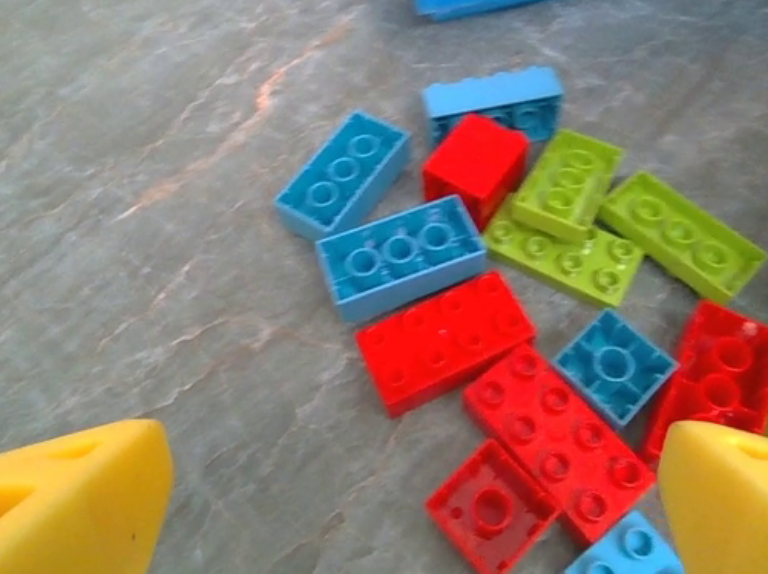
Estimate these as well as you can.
Seen from in front of a backlit sign showing this photo, does the small red studded plastic brick located at (x=521, y=401) appear to the left or right of the small blue studded brick located at (x=347, y=178)?
Answer:
right
If the small blue studded brick located at (x=347, y=178) were shoved straight toward the small red studded plastic brick located at (x=521, y=401), which way would it slide in the camera's view, right or left?
Answer:
right
